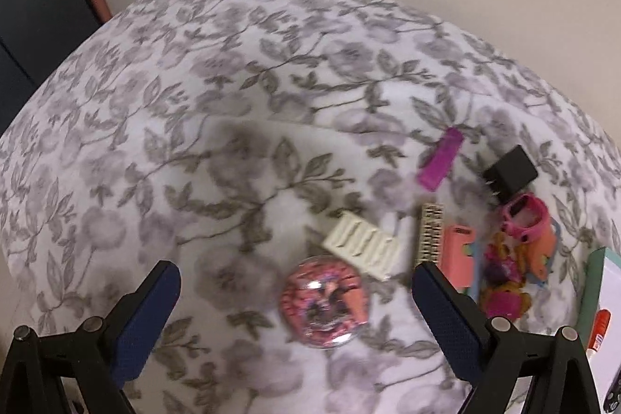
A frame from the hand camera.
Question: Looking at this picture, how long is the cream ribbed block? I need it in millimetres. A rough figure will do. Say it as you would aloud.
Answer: Fifty-two millimetres

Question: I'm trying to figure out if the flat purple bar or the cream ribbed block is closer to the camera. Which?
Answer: The cream ribbed block

